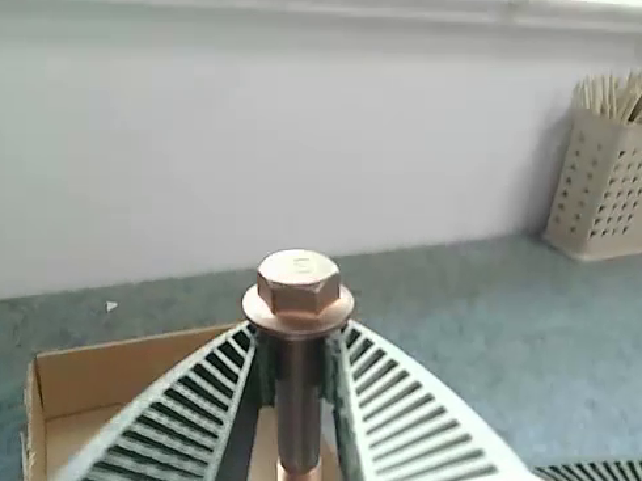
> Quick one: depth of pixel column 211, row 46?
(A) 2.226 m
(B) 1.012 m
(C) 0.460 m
(C)
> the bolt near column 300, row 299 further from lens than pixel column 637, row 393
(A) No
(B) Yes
(A)
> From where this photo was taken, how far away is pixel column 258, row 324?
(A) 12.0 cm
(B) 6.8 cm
(A)
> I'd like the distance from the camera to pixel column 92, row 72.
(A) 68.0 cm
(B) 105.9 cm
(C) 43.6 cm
(C)
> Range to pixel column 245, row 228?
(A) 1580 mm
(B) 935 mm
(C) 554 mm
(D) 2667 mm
(C)
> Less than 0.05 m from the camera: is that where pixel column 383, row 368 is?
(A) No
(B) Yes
(A)
